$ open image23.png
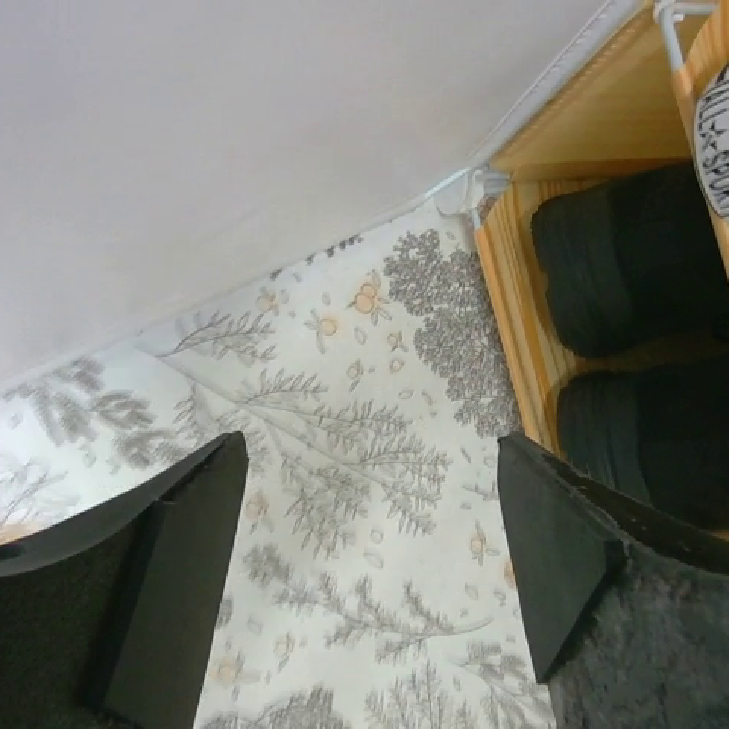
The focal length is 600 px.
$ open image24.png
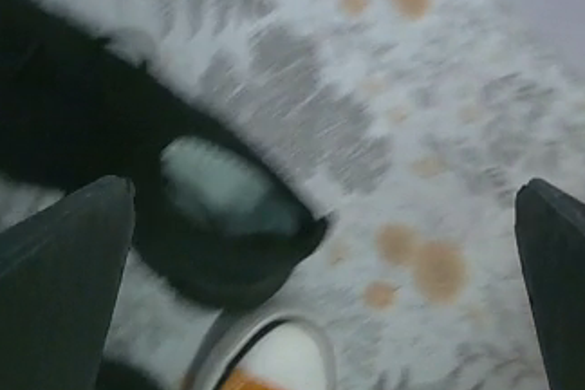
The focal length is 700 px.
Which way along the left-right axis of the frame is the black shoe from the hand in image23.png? right
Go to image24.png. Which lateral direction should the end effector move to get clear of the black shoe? right
